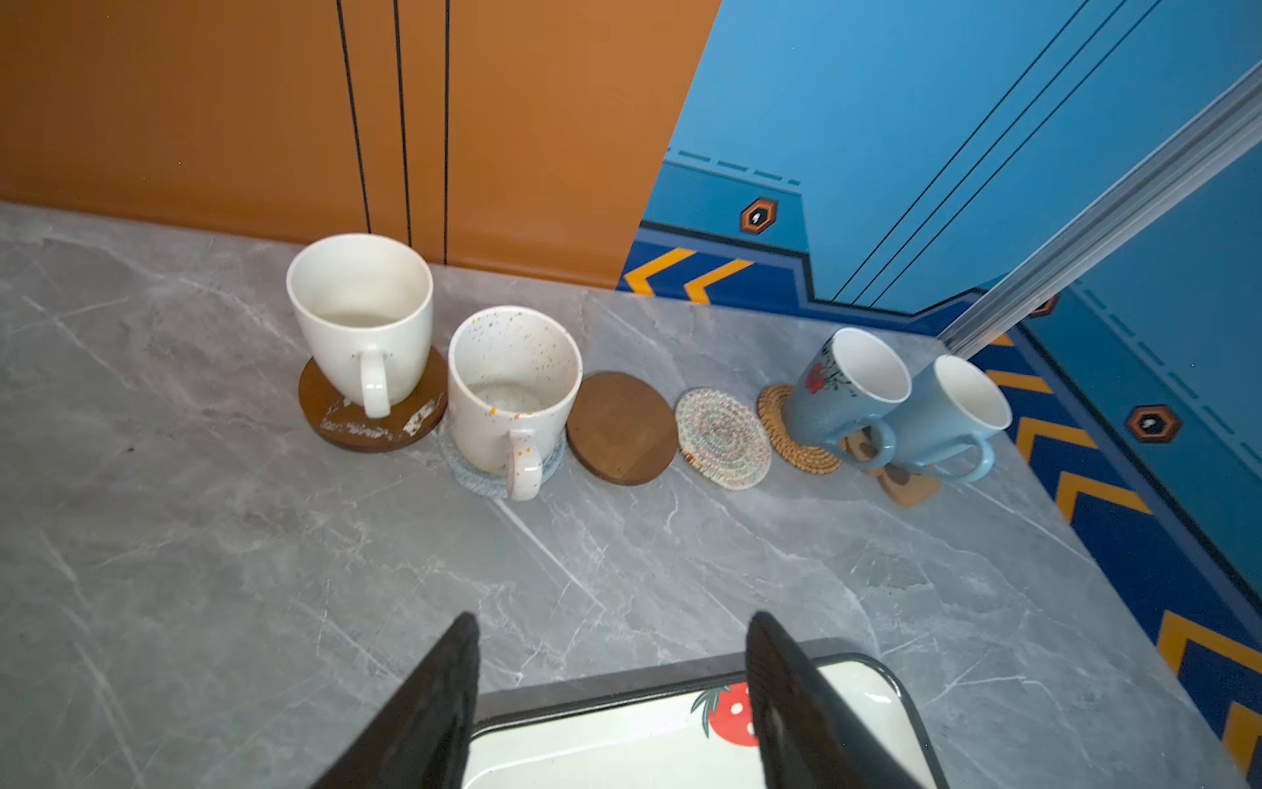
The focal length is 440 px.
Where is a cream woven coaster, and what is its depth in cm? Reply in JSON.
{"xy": [722, 438], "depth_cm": 44.3}
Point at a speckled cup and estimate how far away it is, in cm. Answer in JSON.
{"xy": [511, 390], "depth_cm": 39.1}
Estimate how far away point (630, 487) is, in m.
0.388
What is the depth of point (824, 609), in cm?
37.9
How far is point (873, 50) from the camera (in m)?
0.394
